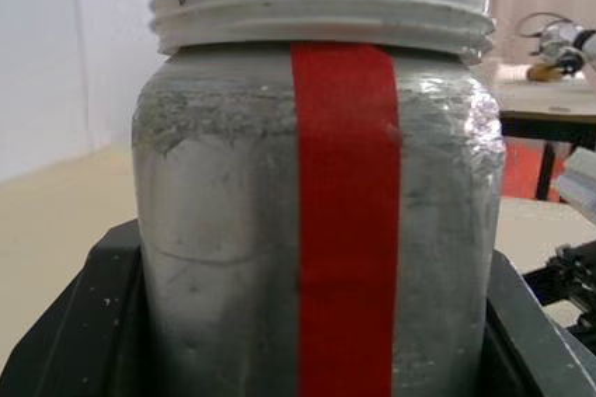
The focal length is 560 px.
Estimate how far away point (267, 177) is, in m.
0.057
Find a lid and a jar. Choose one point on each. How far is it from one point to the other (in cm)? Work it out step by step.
Lid: pixel (387, 4), depth ≈ 6.0 cm
Jar: pixel (319, 147), depth ≈ 5.6 cm
Difference across the image ≈ 1.8 cm
Depth difference = 6.0 - 5.6 = 0.4 cm
Distance = √(difference across the image² + depth difference²) = √(1.8² + 0.4²) = 1.8 cm
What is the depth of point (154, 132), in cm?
6.3
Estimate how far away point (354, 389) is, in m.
0.060
